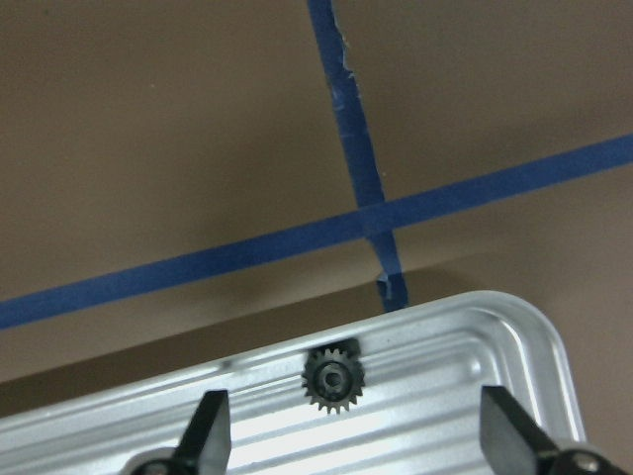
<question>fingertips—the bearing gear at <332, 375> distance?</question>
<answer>Looks like 1.3 centimetres.</answer>
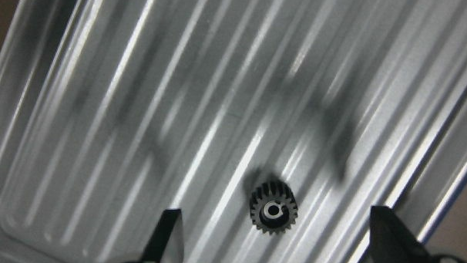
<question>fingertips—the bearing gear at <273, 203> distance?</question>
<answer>Looks like 0.7 centimetres.</answer>
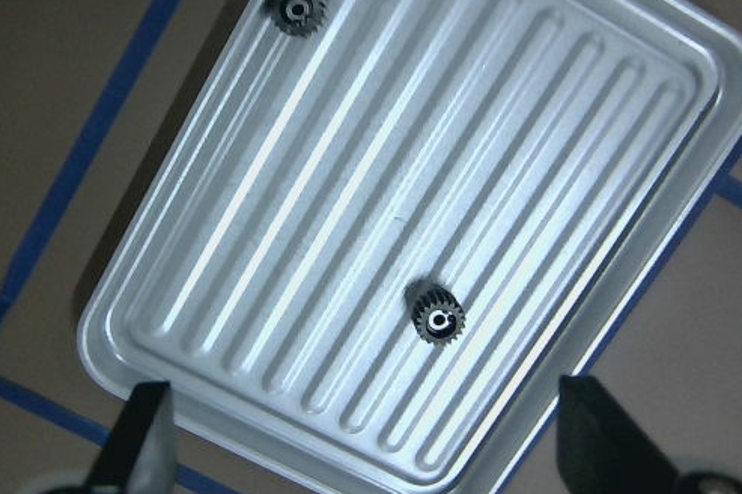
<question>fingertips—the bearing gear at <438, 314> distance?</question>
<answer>Looks like 14.8 centimetres.</answer>
